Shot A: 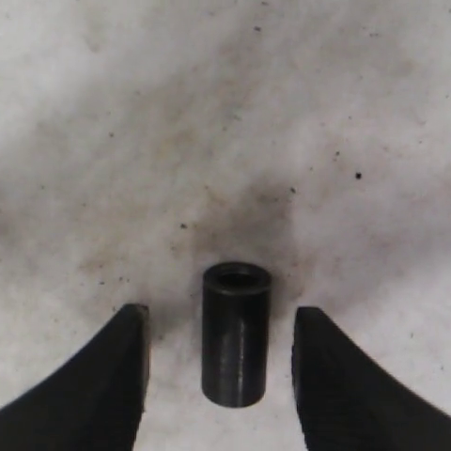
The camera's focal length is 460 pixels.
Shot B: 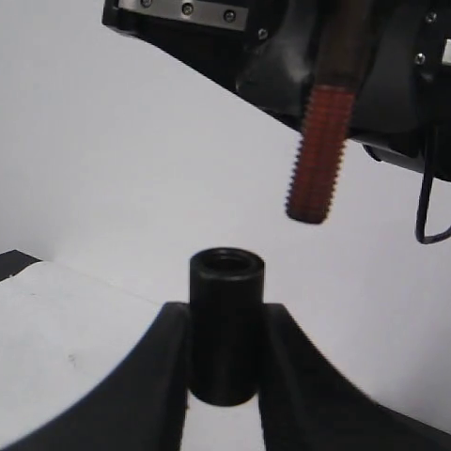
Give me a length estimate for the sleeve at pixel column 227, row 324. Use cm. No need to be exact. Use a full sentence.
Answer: The longest side of the sleeve at pixel column 227, row 324 is approximately 4 centimeters.
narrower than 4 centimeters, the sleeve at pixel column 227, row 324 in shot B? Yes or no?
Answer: yes
